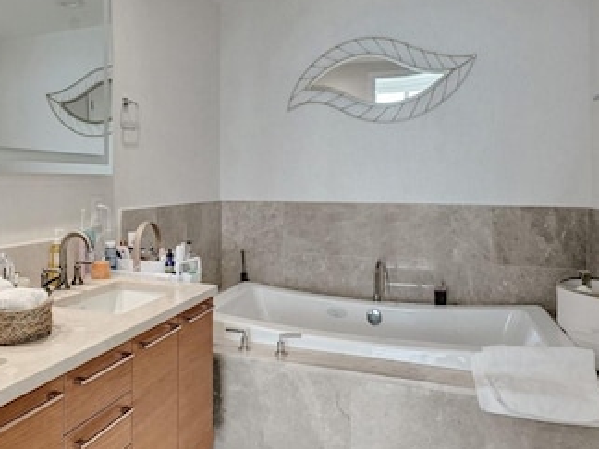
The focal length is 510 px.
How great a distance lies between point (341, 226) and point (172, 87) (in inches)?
56.0

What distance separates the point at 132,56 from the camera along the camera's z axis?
2466 millimetres

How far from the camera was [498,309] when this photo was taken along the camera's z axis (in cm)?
316

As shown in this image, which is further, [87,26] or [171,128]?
[171,128]

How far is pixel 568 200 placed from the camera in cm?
321

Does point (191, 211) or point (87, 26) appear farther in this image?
point (191, 211)

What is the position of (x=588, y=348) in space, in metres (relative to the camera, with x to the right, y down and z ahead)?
(1.15, 0.50, 2.40)

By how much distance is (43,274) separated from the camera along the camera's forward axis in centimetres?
178

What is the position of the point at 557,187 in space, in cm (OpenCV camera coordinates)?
(142, -23, 323)

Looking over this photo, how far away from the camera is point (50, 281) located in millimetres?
1754

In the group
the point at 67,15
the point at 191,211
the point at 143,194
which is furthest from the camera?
the point at 191,211

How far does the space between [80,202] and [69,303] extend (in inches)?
21.8

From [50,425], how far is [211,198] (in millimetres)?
2449

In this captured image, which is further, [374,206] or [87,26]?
[374,206]

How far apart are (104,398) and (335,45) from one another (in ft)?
9.14

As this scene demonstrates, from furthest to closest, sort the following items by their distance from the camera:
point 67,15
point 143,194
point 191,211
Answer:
point 191,211
point 143,194
point 67,15

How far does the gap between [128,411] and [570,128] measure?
9.40 feet

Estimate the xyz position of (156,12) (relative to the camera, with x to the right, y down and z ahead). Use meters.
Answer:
(-0.81, -1.20, 2.71)

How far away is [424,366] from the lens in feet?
7.62

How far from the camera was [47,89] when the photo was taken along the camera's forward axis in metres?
1.89

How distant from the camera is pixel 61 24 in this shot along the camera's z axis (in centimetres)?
193

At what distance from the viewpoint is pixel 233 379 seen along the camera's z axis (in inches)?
88.5

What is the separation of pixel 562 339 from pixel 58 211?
2292 mm
